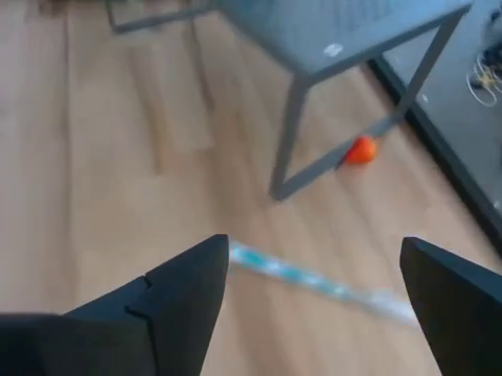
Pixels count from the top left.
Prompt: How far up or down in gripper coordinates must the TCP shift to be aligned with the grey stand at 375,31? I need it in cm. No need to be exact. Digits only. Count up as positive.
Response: 8

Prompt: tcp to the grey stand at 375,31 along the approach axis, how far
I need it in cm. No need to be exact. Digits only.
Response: 18

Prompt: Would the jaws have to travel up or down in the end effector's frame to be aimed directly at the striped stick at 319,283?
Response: down

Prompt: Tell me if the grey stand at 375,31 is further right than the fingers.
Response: Yes.

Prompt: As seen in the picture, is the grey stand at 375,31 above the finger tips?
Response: Yes.

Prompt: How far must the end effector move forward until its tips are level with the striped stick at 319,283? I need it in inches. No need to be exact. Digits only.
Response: 6

